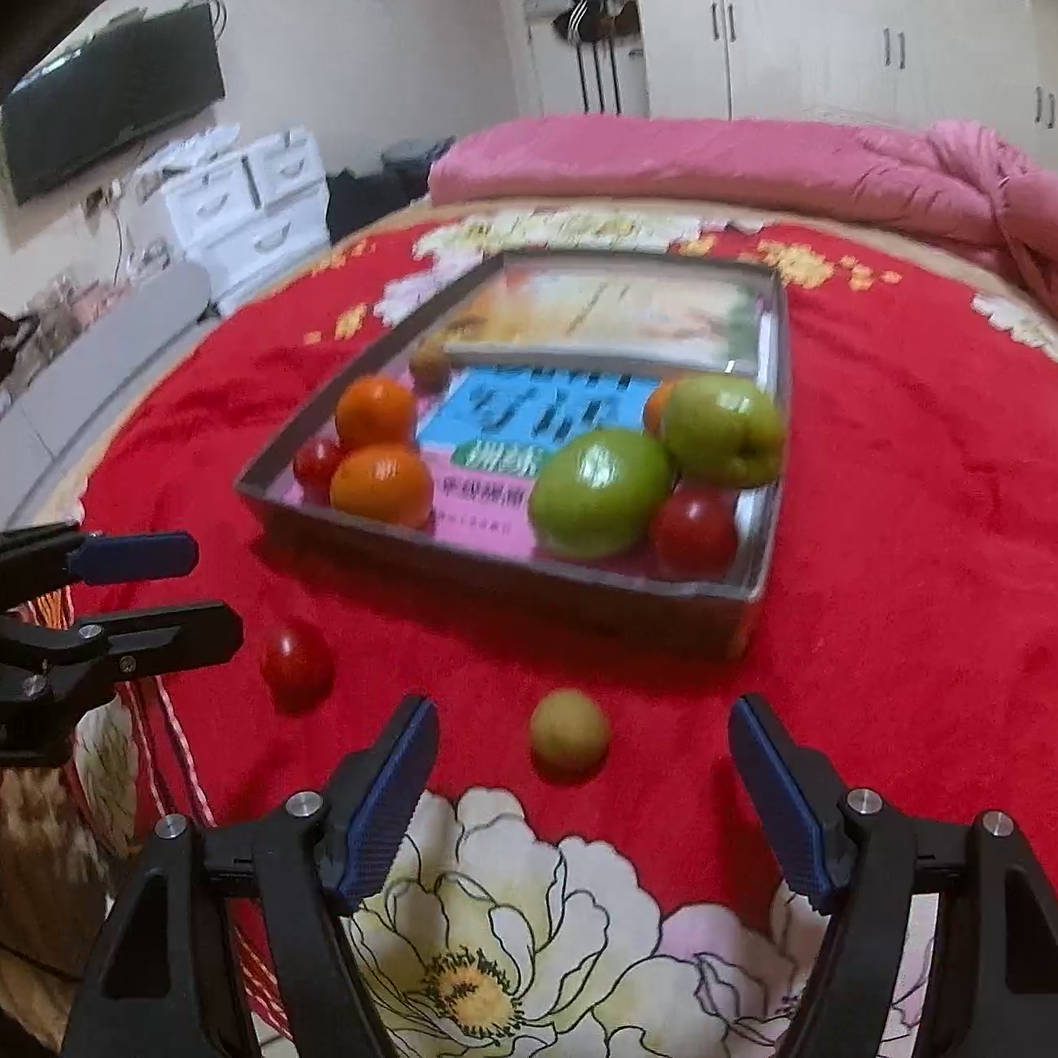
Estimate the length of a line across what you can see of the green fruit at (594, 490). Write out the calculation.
Real span ≈ 4.1 cm
Endpoints: (544, 462), (649, 522)
Apparent span = √((649 − 544)² + (522 − 462)²) = 121 px
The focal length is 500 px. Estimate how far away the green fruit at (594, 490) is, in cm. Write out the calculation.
Distance = focal length × real span / apparent span = 500 × 4.1 / 121 = 16.9 cm
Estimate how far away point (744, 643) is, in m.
0.15
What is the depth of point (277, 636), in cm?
15.7
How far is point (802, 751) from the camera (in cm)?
8.8
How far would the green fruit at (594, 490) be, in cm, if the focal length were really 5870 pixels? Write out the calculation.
Distance = focal length × real span / apparent span = 5870 × 4.1 / 121 = 198.9 cm
